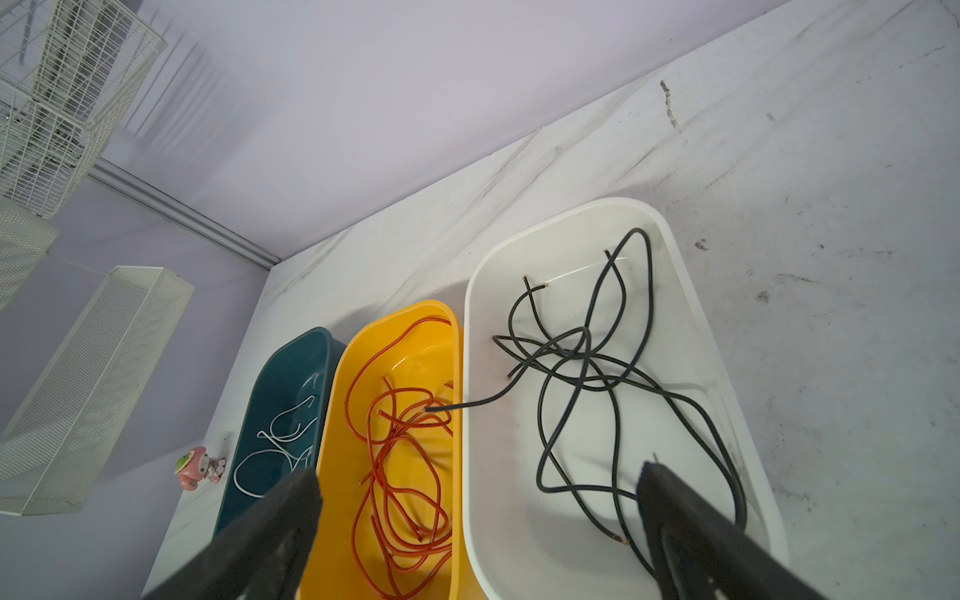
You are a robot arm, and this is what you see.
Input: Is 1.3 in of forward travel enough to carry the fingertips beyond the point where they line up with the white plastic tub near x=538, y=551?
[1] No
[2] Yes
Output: 1
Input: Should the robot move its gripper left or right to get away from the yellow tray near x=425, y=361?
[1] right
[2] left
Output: 1
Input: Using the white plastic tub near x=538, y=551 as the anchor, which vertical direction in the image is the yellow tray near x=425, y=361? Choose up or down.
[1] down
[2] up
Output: 2
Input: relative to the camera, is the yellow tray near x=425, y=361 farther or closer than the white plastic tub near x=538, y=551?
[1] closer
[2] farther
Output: 2
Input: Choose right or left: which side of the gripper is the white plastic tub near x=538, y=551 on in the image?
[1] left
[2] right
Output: 2
